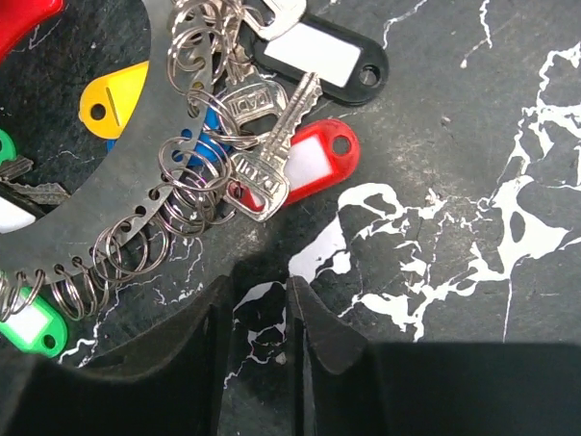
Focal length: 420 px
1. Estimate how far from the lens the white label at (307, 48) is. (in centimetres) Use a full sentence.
The white label at (307, 48) is at a depth of 13.8 centimetres.
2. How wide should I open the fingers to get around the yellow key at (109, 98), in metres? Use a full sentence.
The true width of the yellow key at (109, 98) is 0.018 metres.
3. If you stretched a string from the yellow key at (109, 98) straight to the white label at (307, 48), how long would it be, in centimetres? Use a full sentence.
The distance from the yellow key at (109, 98) to the white label at (307, 48) is 7.1 centimetres.
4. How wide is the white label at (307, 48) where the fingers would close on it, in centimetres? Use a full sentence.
To grasp the white label at (307, 48), the gripper must open about 1.4 centimetres.
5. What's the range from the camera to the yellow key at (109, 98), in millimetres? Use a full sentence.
The depth of the yellow key at (109, 98) is 146 millimetres.
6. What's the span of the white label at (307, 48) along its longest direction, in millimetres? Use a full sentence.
The real-world length of the white label at (307, 48) comes to approximately 27 millimetres.
